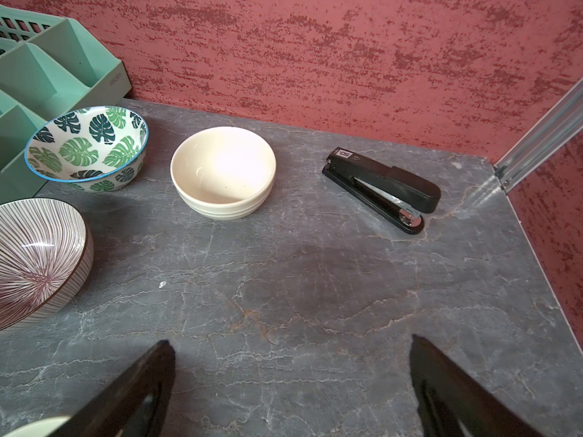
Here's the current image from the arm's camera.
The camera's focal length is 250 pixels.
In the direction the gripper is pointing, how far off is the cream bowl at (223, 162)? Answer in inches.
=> 9.8 in.
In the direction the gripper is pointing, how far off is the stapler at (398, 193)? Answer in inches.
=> 8.5 in.
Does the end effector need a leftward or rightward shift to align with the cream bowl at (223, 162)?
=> Left.
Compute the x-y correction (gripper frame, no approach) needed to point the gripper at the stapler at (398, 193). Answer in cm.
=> Right: 13.3 cm and down: 2.5 cm.
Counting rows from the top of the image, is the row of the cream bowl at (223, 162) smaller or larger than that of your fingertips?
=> Smaller.
